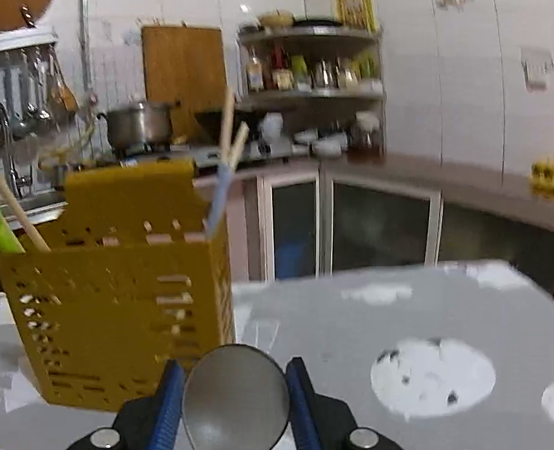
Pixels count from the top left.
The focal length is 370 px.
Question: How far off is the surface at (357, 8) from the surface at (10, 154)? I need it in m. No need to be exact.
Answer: 1.9 meters

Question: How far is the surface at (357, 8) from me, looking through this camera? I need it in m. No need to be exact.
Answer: 1.8 meters

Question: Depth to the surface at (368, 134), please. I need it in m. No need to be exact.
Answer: 1.9 meters

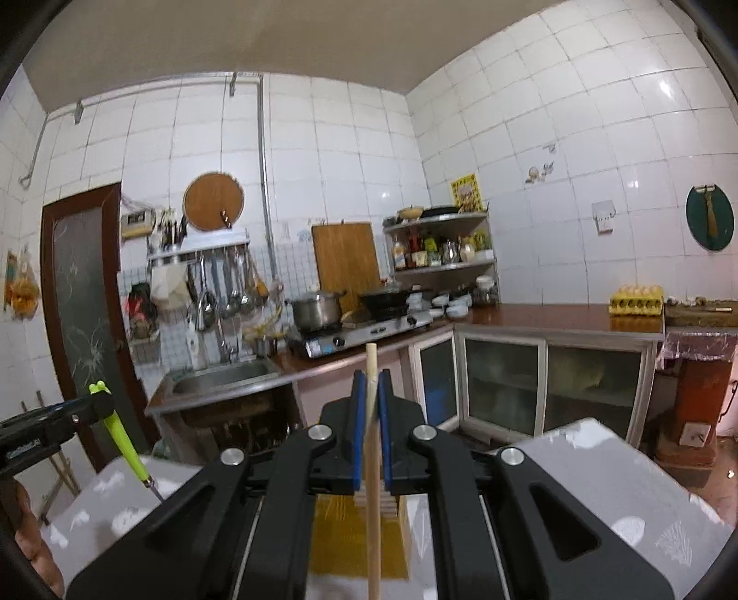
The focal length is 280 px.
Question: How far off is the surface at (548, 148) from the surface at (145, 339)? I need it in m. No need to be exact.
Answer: 2.5 meters

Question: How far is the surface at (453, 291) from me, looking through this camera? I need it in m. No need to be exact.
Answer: 2.1 meters

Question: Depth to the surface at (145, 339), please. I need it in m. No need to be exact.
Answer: 1.1 meters

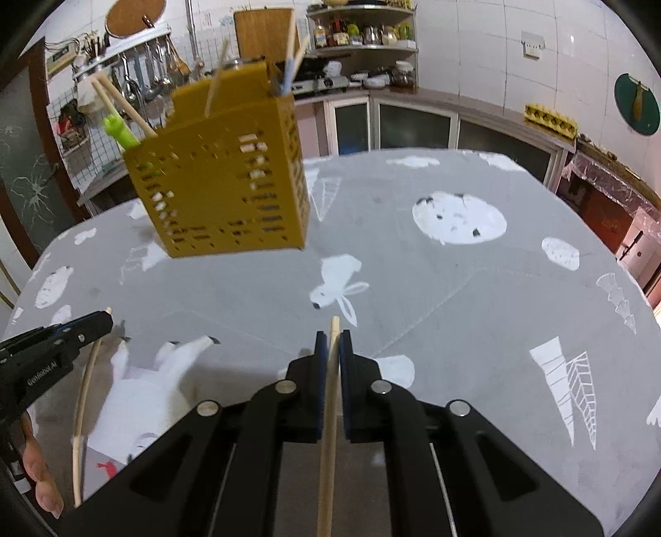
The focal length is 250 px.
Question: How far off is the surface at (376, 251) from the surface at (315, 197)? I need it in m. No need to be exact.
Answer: 0.1 meters

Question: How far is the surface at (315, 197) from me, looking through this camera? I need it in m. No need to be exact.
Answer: 0.3 meters

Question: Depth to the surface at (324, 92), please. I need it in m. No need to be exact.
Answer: 1.1 meters

